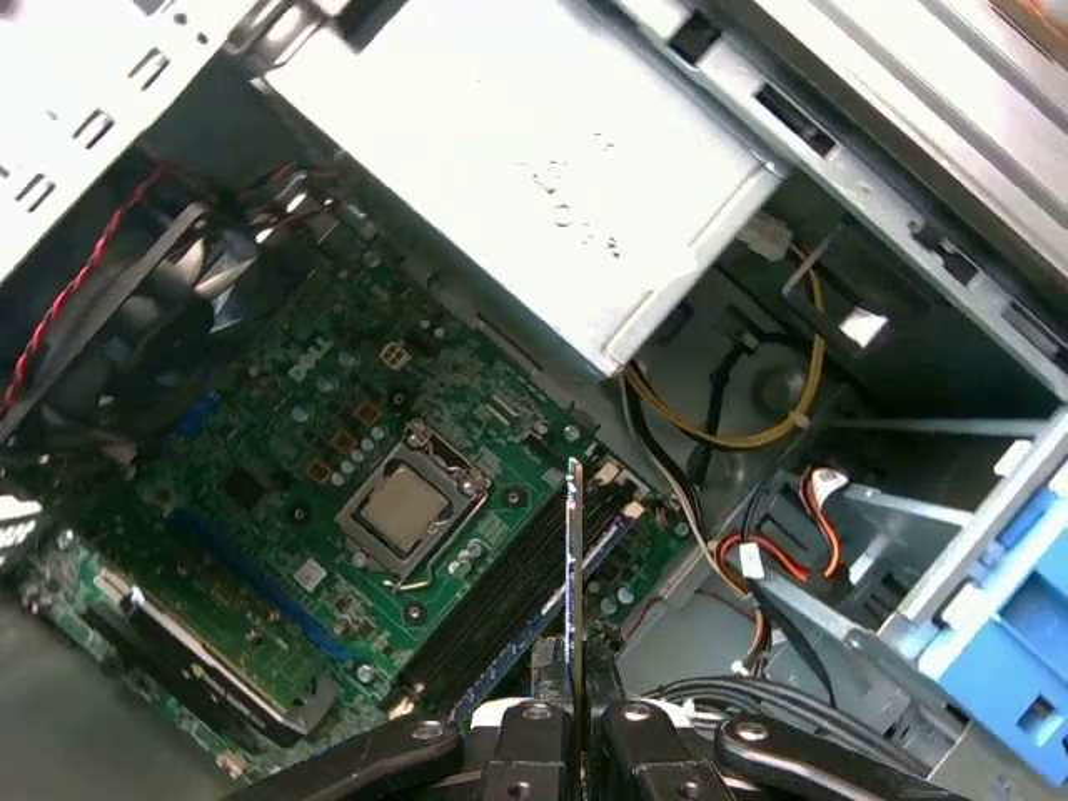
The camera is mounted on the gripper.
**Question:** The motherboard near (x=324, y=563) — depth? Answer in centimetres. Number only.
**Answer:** 32.7

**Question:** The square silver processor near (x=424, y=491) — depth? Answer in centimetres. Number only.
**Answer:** 32.2

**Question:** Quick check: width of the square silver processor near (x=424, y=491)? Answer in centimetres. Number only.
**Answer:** 6.6

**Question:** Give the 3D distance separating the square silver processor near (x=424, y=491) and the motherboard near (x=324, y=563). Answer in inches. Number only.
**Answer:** 2.5

